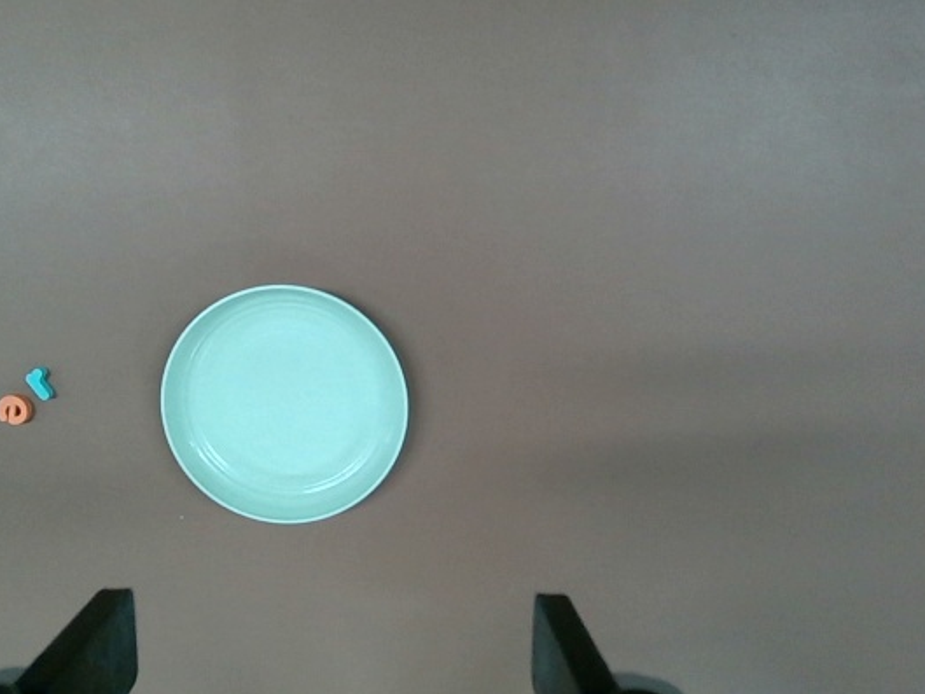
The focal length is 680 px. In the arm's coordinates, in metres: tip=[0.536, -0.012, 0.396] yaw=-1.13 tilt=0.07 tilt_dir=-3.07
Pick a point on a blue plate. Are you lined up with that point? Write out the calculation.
Blue plate: at (282, 394)
Where the gripper would land: (379, 350)
Gap right in the image ≈ -0.082 m
Gap up in the image ≈ -0.038 m
Image right, in the arm's axes = (cos(yaw), sin(yaw)) = (cos(-1.13), sin(-1.13)) = (0.427, -0.904)
Image up, in the arm's axes = (-sin(yaw), cos(yaw)) = (0.904, 0.427)
Move = gap right * image right + gap up * image up = -0.082 * (0.427, -0.904) + (-0.038) * (0.904, 0.427) = (-0.069, 0.058) m
New position = tip + move = (0.536, -0.012) + (-0.069, 0.058) = (0.467, 0.046) m
Length of the move = sqrt((-0.069)^2 + 0.058^2) = 0.090 m
Lined up (within 0.02 m)? 0.090 >= 0.02, so no
